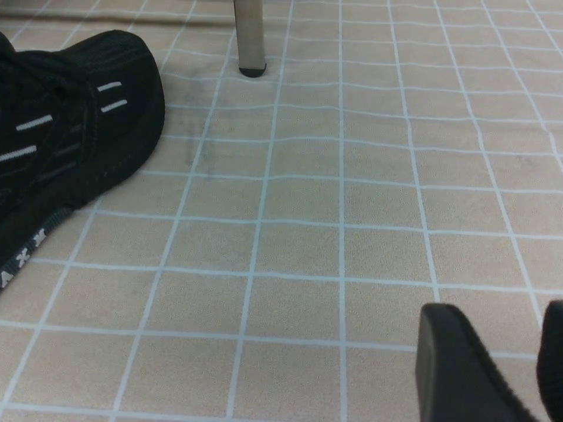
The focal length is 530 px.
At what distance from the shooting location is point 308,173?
35.0 cm

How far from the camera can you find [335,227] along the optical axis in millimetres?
311

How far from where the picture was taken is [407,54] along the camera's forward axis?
1.544 ft

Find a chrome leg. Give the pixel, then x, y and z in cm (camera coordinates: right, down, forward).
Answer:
[250,35], at (-2.5, -13.9, 42.6)

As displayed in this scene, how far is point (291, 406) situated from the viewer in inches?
9.01

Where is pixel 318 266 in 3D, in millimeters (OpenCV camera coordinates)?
(20, 30, 288)

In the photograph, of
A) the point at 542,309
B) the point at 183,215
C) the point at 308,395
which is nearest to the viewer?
the point at 308,395

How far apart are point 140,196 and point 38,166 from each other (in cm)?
6.2

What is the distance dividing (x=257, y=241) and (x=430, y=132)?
0.159 metres

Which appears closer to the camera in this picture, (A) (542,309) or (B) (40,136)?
(A) (542,309)

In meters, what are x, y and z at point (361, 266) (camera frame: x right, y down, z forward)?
(0.043, 0.030, 0.287)

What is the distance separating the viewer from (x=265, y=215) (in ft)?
1.052

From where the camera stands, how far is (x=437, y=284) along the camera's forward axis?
27.6cm

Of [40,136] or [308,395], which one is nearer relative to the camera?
[308,395]

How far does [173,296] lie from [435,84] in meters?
0.280

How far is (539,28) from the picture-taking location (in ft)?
1.654

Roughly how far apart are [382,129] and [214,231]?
0.496 feet

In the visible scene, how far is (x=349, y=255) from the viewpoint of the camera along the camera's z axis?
29.3cm
